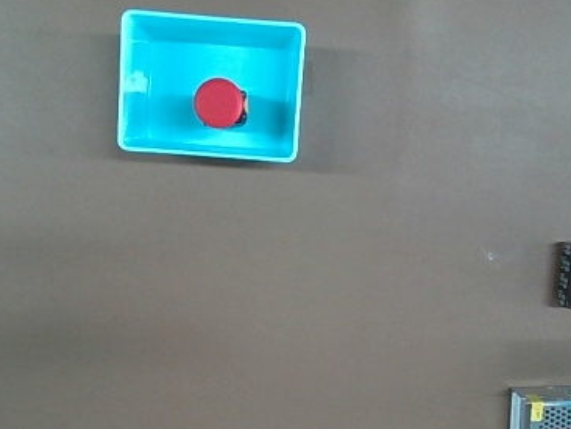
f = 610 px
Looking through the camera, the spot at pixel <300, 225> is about 0.57 m away.
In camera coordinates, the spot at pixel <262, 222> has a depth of 0.57 m.
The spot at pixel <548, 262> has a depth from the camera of 0.58 m.
